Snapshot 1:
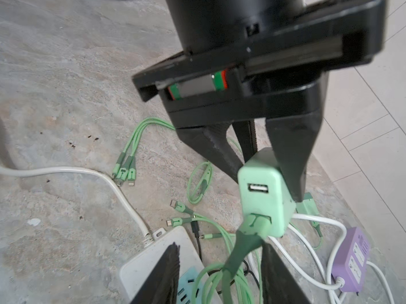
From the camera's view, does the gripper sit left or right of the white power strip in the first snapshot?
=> right
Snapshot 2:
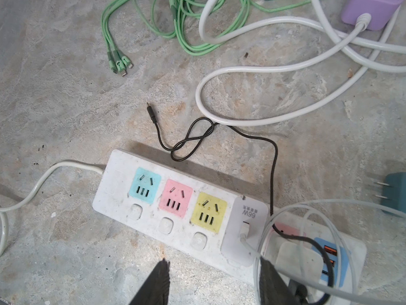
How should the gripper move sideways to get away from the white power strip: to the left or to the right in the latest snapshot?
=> right
